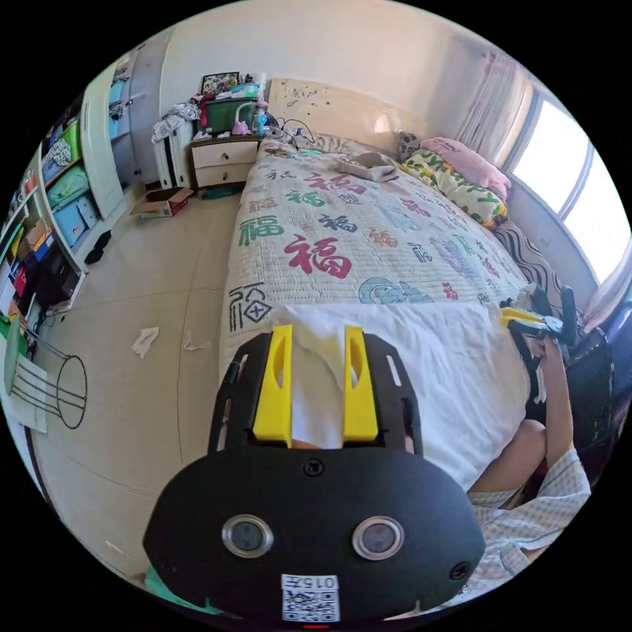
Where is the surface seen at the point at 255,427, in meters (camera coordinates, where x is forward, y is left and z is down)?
(0.061, 0.024, 0.040)

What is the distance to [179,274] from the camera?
34.50 inches

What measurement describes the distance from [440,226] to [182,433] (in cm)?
133.3

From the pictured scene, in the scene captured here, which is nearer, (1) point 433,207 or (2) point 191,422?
(2) point 191,422

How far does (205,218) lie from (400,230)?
56.09 inches

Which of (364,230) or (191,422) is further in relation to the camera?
(191,422)

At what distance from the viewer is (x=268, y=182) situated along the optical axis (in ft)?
1.751

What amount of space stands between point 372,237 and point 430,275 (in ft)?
0.559

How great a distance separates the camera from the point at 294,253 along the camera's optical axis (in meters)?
0.334

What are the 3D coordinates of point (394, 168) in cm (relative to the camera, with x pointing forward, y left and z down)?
(68.3, -37.8, -76.1)

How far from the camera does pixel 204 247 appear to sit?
1.001m

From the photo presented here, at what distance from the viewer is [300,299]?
0.280 m

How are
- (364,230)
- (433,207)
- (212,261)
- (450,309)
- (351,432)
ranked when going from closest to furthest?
(351,432), (450,309), (364,230), (433,207), (212,261)

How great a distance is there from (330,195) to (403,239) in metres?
0.278

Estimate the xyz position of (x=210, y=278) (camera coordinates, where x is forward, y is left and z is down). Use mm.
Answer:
(899, 590, -239)

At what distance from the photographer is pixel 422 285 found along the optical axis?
36.9 cm

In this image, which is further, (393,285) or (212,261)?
(212,261)

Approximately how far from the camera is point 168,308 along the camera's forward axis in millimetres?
771

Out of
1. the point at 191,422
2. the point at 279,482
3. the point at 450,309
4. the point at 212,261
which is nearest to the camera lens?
the point at 279,482

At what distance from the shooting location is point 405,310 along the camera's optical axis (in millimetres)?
311

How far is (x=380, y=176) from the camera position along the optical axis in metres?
0.696

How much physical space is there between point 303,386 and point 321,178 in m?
0.777

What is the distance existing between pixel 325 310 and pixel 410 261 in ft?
0.935
